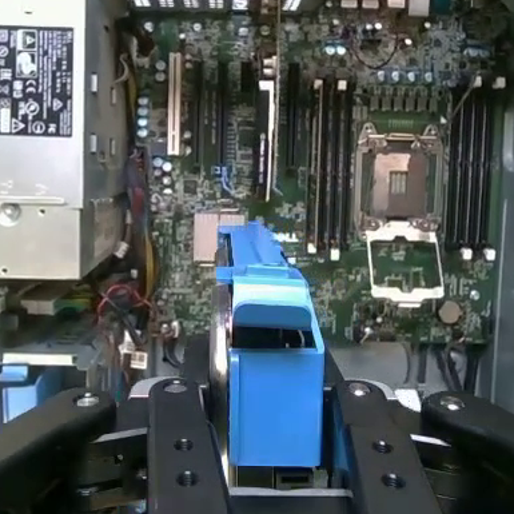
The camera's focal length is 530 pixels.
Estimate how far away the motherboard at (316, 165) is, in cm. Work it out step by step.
Real size ≈ 30.5 cm
Opposite edges: (149, 163), (498, 169)
Size in pixels = √((498 − 149)² + (169 − 163)²) = 349 px
Depth = focal length × real size / size in pixels = 530 × 30.5 / 349 = 46.3 cm
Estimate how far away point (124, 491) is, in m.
0.105
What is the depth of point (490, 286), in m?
0.470
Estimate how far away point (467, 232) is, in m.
0.462
